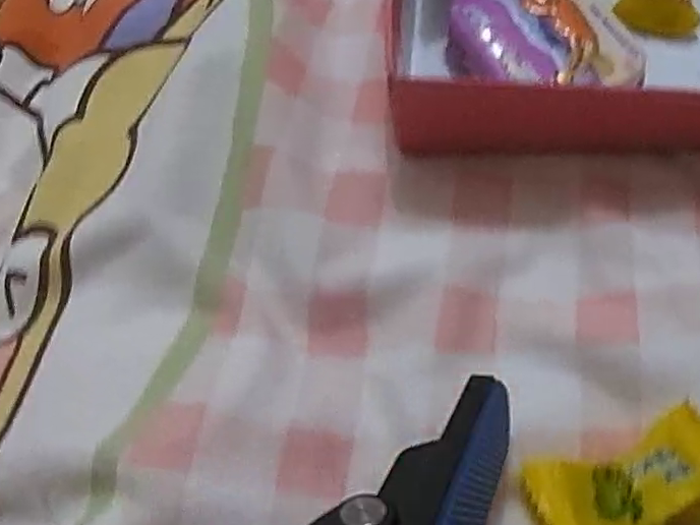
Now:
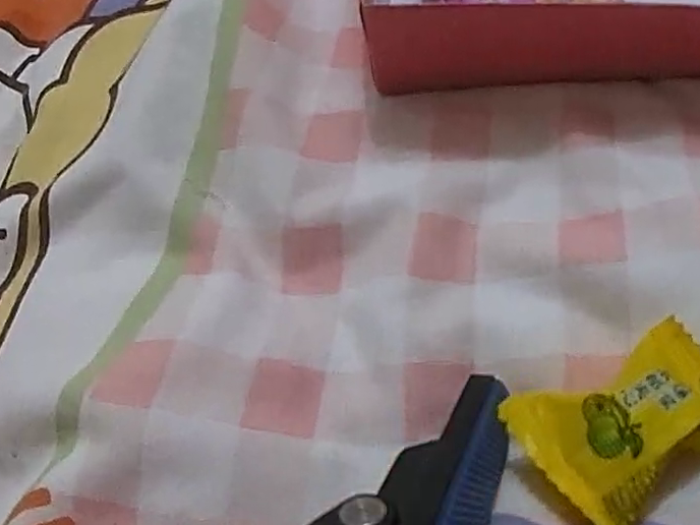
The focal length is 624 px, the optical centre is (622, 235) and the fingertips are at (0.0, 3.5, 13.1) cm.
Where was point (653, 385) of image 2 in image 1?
[659, 460]
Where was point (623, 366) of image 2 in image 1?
[635, 444]
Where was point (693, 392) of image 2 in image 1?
[696, 469]
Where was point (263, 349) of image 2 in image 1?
[292, 415]
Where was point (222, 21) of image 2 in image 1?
[244, 71]
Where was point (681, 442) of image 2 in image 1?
[679, 512]
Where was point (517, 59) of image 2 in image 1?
[539, 132]
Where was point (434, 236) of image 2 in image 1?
[458, 310]
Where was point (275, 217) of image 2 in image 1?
[301, 283]
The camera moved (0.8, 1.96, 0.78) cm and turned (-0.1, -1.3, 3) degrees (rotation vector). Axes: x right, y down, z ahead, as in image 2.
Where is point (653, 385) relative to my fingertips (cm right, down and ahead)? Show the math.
Same point in image 1: (659, 460)
Lens distortion: too large to triangulate
Depth by eye ≈ 11.3 cm
Right of the camera = (x - centre x) · depth / focal length = (653 - 622) · 11.3 / 624 = 0.6 cm
Down from the camera = (y - centre y) · depth / focal length = (385 - 235) · 11.3 / 624 = 2.7 cm
Offset = (right, down, depth) - fingertips = (0.6, 2.7, 11.3) - (0.0, 3.5, 13.1) = (0.6, -0.8, -1.8) cm
Would closing now pinch that exact spot? maybe
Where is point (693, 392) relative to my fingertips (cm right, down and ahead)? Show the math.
Same point in image 1: (696, 469)
Lens distortion: too large to triangulate
Depth by eye ≈ 11.4 cm
Right of the camera = (x - centre x) · depth / focal length = (693 - 622) · 11.4 / 624 = 1.3 cm
Down from the camera = (y - centre y) · depth / focal length = (392 - 235) · 11.4 / 624 = 2.9 cm
Offset = (right, down, depth) - fingertips = (1.3, 2.9, 11.4) - (0.0, 3.5, 13.1) = (1.3, -0.6, -1.7) cm
Would closing now pinch that exact spot? yes
